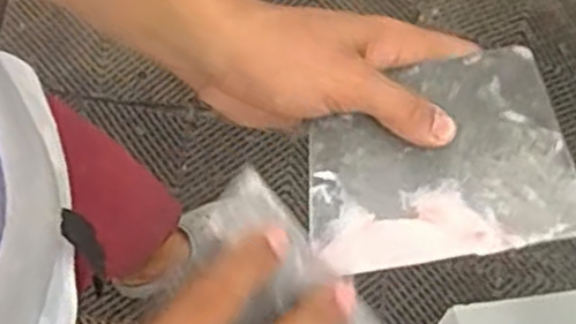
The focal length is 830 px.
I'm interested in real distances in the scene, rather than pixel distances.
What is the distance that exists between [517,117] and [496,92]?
0.66 inches

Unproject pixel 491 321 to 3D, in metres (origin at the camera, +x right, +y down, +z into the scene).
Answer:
(0.240, 0.188, 0.997)

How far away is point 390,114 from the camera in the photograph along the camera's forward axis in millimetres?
396

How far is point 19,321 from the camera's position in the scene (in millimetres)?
472

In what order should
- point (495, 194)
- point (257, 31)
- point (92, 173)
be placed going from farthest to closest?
point (92, 173)
point (495, 194)
point (257, 31)

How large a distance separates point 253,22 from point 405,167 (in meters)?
0.108

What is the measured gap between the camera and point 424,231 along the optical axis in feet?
1.370

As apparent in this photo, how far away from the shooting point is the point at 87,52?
1575mm

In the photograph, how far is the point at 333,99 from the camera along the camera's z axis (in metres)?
0.388

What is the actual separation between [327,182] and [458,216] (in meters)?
0.069

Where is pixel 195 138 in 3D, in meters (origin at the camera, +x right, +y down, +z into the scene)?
(-0.173, -0.043, 1.536)

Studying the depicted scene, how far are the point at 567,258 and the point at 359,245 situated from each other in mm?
1225

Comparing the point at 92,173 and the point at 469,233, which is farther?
the point at 92,173

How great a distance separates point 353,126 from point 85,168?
1.242ft

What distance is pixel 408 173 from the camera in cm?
42.3

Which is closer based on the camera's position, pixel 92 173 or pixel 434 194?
pixel 434 194

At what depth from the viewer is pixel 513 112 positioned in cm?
42.9

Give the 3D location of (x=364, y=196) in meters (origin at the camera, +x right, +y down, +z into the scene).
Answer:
(0.038, 0.017, 0.417)

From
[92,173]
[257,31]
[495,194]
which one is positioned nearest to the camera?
[257,31]

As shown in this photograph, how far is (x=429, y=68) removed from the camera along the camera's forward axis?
42.5cm

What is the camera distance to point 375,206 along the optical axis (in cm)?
41.6

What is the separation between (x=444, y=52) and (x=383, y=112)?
0.053 meters
